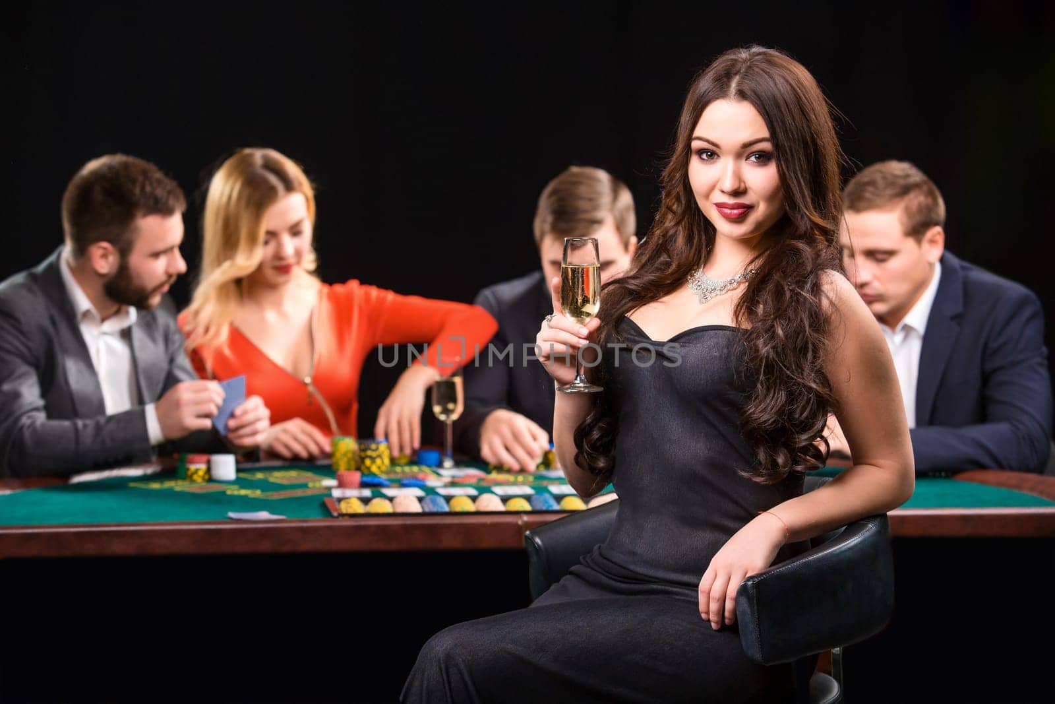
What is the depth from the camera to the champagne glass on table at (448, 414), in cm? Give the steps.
Opposite edges: (446, 377), (450, 468)
True span across the view ≈ 31.4 cm
Span in pixels = √((450 - 446)² + (468 - 377)²) = 91 px
Focal length ≈ 1210 px
Depth = focal length × true span / span in pixels = 1210 × 31.4 / 91 = 417.5 cm
